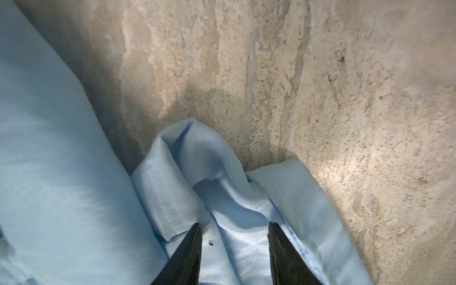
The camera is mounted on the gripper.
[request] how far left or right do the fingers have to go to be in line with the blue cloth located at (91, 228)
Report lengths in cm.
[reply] Left: 7cm.
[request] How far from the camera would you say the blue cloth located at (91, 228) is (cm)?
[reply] 8cm.
